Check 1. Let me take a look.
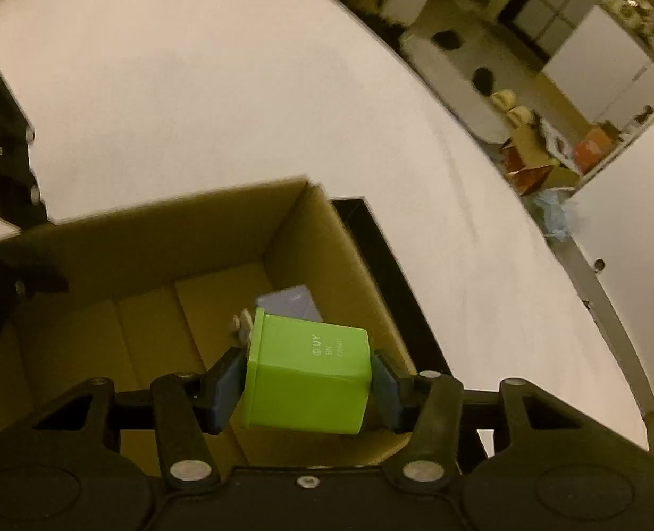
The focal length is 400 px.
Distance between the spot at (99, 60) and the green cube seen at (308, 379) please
15.5 inches
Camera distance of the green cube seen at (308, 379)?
4.6 inches
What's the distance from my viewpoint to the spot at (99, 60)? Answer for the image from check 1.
12.6 inches
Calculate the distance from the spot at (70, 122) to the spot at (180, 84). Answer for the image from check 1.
4.6 inches
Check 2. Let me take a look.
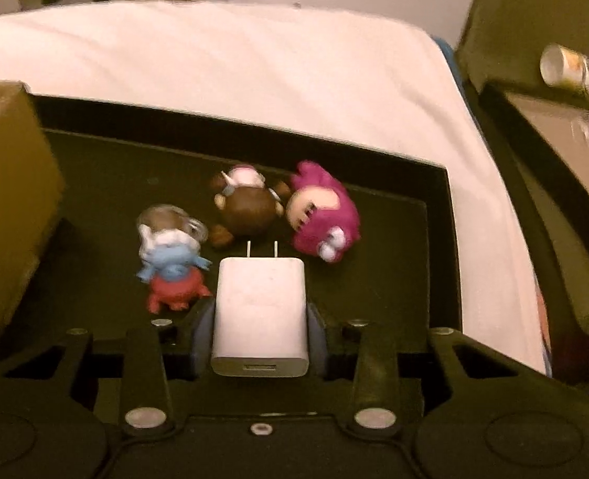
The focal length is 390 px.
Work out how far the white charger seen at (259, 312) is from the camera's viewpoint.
4.9 inches
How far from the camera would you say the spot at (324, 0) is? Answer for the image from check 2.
45.0 inches
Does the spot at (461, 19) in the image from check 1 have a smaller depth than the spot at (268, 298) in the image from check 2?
No
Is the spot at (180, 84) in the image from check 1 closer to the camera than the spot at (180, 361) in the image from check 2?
No
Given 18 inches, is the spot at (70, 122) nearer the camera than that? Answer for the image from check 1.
Yes
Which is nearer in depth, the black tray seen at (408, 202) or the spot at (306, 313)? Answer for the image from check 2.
The spot at (306, 313)
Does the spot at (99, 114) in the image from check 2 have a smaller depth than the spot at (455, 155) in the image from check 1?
Yes
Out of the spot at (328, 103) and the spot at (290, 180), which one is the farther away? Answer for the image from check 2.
The spot at (328, 103)
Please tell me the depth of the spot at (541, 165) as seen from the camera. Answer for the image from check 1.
43.3 inches
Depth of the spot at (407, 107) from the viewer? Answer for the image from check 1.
18.3 inches
